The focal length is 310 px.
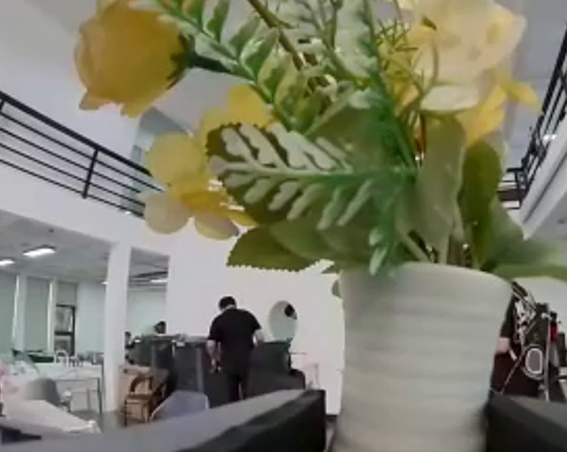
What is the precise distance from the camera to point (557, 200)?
2408 millimetres

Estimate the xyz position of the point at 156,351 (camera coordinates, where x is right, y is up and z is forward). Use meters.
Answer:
(-1.732, -1.592, 4.122)

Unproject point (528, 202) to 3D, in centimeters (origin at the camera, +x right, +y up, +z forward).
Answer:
(330.1, 38.3, 339.4)

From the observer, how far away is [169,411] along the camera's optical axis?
185.7cm

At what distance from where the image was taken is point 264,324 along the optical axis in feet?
13.464

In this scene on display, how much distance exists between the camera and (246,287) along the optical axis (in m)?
4.383

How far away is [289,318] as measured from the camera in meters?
3.948

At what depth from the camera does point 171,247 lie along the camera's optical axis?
5.379m

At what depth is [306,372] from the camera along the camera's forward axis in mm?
3565

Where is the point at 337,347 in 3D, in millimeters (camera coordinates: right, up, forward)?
(579, -1442, 3547)

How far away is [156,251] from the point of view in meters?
5.211

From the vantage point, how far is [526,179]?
163.61 inches
